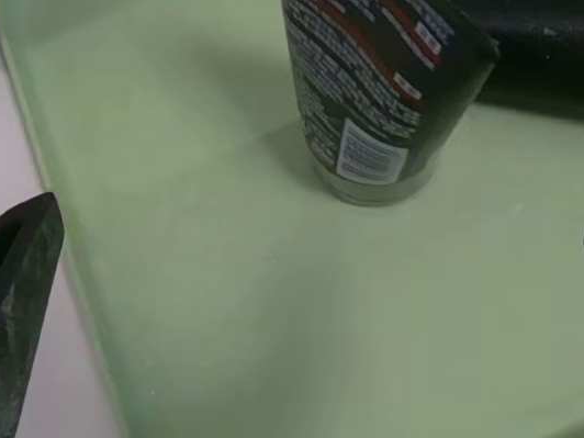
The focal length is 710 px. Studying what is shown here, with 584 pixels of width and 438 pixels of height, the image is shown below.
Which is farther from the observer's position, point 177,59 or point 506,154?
point 177,59

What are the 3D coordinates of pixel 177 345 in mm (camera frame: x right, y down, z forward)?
(-42, 47, 258)

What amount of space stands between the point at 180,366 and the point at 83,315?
4.4cm

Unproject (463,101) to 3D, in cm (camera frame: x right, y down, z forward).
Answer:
(4.0, -2.7, 16.8)

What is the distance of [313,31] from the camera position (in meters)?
0.191

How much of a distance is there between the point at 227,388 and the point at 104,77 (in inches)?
5.40

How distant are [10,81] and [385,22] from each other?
197 mm

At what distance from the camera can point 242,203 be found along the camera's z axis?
270 millimetres

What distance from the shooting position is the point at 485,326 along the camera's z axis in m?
0.247

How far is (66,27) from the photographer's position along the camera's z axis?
301mm

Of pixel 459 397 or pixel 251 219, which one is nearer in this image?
pixel 459 397

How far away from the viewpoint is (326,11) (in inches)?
7.16

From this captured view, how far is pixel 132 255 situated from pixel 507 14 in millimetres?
159

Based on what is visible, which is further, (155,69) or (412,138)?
(155,69)

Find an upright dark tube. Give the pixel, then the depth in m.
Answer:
[374, 49], 0.174 m

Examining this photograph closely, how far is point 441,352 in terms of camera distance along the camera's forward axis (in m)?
0.246

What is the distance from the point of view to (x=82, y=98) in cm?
29.1

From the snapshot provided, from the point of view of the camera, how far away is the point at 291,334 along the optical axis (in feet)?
0.835
